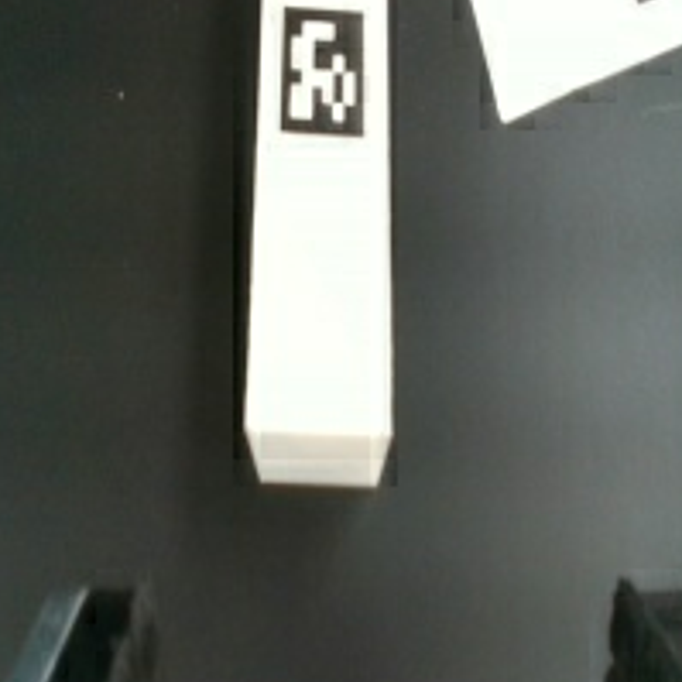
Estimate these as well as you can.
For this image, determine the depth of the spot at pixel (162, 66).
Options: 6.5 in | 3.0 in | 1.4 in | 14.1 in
6.5 in

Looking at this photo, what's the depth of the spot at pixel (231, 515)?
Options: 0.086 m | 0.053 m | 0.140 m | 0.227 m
0.140 m

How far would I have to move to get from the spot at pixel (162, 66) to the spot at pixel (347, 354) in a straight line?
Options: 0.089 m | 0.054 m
0.089 m

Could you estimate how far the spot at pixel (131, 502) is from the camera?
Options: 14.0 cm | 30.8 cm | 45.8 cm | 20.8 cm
14.0 cm

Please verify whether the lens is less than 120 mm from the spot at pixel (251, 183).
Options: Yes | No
No

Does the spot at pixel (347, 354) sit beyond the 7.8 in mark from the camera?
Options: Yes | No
No

